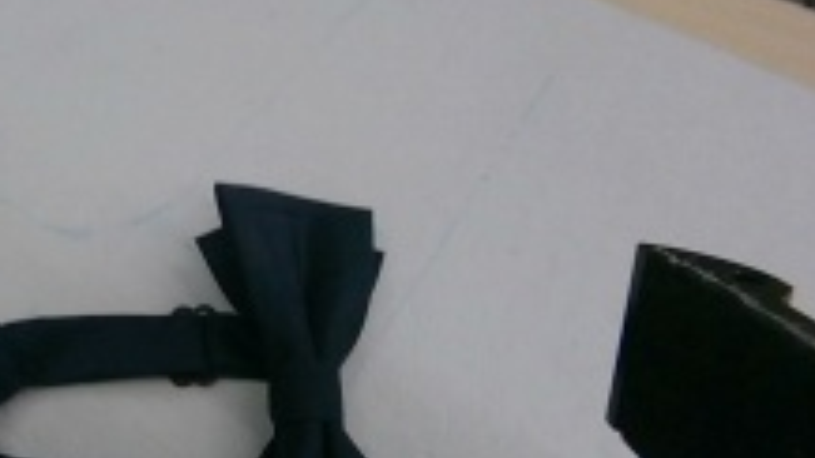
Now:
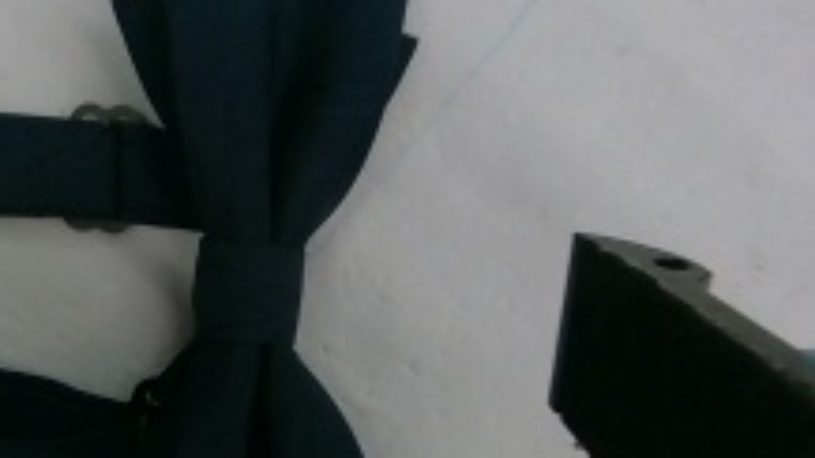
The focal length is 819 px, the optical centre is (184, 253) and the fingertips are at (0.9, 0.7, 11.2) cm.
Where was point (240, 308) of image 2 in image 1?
[304, 399]
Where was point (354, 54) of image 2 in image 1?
[349, 256]
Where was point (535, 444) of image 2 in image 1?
out of view
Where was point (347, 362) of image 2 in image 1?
[382, 455]
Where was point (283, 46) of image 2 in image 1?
[303, 253]
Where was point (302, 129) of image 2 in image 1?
[324, 297]
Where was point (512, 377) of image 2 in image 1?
[501, 457]
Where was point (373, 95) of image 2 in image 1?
[365, 278]
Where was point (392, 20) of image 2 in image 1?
[367, 240]
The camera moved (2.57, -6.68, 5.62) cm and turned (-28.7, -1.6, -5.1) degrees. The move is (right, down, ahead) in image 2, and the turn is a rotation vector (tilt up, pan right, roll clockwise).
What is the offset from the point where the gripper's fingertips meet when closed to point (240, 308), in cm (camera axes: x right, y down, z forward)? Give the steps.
Match in image 1: (304, 399)
Lens distortion: small
Without the rotation = (304, 399) rotated by (28.7, 1.6, 5.1) degrees = (338, -10)
Parallax in y = -10 - 308 = -318 px
Pixels from centre = -10 - 253 = -263 px
Depth = (focal length * move down - pixels from centre * move ahead) / parallax = (819 * (-6.68) - (-263) * 5.62) / (-318) = (-5470.92 - (-1478.06)) / (-318) = -3992.86 / (-318) = 12.6 cm
Right of the camera = (x - centre x) * depth / focal length = (240 - 184) * 12.6 / 819 = 0.9 cm
Down from the camera = (y - centre y) * depth / focal length = (308 - 253) * 12.6 / 819 = 0.8 cm
Offset = (right, down, depth) - fingertips = (0.9, 0.8, 12.6) - (0.9, 0.7, 11.2) = (0.0, 0.1, 1.4) cm
Between the fingers? maybe
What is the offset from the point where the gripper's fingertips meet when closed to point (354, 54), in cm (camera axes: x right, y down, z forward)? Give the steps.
Match in image 1: (349, 256)
Lens distortion: small
Without the rotation = (349, 256) rotated by (28.7, 1.6, 5.1) degrees = (416, -173)
Parallax in y = -173 - 54 = -227 px
Pixels from centre = -173 - 253 = -426 px
Depth = (focal length * move down - pixels from centre * move ahead) / parallax = (819 * (-6.68) - (-426) * 5.62) / (-227) = (-5470.92 - (-2394.12)) / (-227) = -3076.8 / (-227) = 13.6 cm
Right of the camera = (x - centre x) * depth / focal length = (354 - 184) * 13.6 / 819 = 2.8 cm
Down from the camera = (y - centre y) * depth / focal length = (54 - 253) * 13.6 / 819 = -3.3 cm
Offset = (right, down, depth) - fingertips = (2.8, -3.3, 13.6) - (0.9, 0.7, 11.2) = (1.9, -4.0, 2.4) cm
Between the fingers? no
